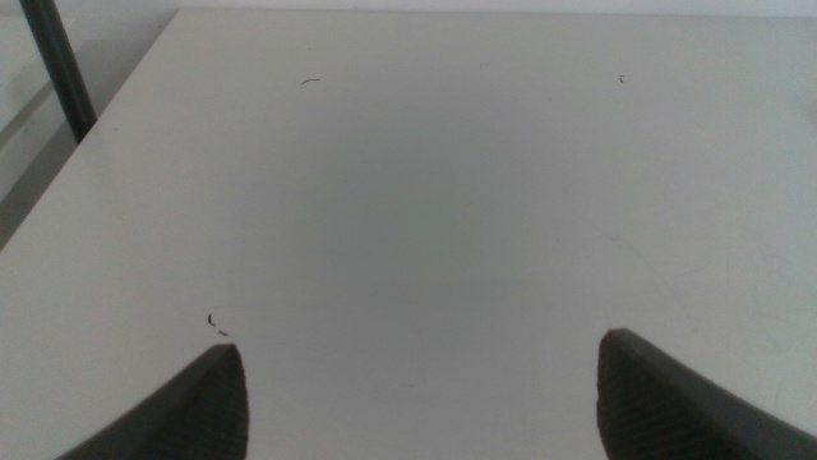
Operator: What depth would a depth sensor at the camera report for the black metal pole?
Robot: 364 mm
